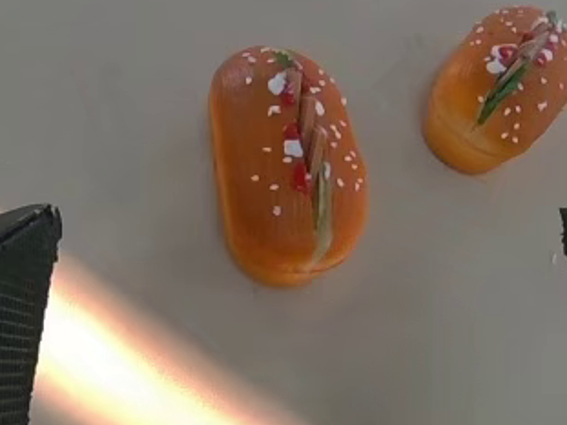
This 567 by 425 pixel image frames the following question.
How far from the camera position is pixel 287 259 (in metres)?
0.21

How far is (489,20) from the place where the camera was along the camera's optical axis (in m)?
0.27

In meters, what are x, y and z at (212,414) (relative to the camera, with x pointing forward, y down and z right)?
(0.198, 0.055, -0.019)

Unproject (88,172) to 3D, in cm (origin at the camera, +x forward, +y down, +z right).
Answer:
(22.5, -1.3, -6.2)

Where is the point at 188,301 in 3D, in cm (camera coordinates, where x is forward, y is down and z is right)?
(21.3, 2.6, -2.8)

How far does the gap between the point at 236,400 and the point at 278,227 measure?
0.05 meters

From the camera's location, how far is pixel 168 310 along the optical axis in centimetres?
21.0

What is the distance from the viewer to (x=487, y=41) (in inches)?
10.26

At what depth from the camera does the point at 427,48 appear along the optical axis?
307mm

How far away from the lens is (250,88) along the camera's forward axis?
8.78 inches

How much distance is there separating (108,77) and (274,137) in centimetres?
7.0

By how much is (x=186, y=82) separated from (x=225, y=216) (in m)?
0.06

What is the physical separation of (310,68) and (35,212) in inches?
6.09

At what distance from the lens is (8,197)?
0.21m

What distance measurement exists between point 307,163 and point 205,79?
68mm

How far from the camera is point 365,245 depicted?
24.4 centimetres

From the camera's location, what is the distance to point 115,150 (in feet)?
0.76
